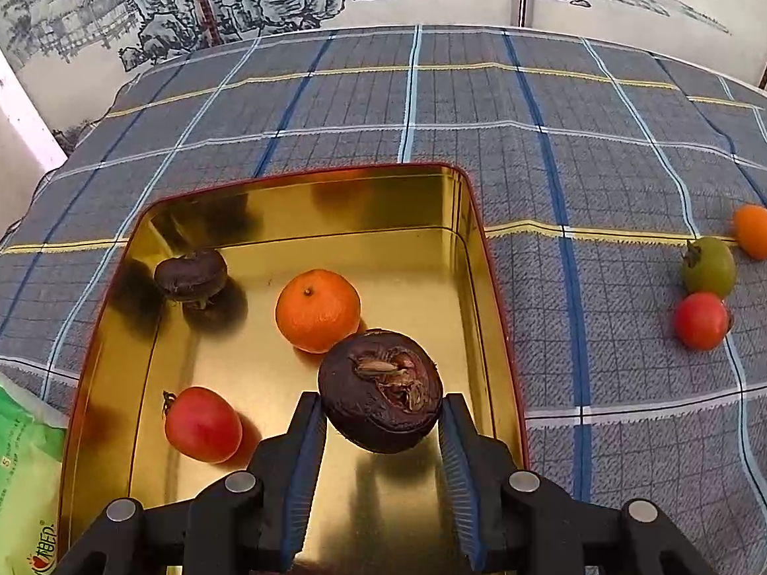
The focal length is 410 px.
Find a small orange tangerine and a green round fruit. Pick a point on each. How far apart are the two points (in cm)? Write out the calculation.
Small orange tangerine: pixel (316, 310), depth ≈ 17.4 cm
Green round fruit: pixel (707, 265), depth ≈ 16.8 cm
Gap across the image ≈ 20.6 cm
Depth gap = 17.4 - 16.8 = 0.6 cm
Distance = √(gap across the image² + depth gap²) = √(20.6² + 0.6²) = 20.6 cm
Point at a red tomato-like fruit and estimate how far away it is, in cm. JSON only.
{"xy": [202, 424], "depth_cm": 15.0}
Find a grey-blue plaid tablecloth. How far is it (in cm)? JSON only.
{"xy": [618, 169], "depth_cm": 24.9}
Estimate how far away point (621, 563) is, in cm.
5.5
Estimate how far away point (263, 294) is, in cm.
21.6
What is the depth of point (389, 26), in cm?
41.9
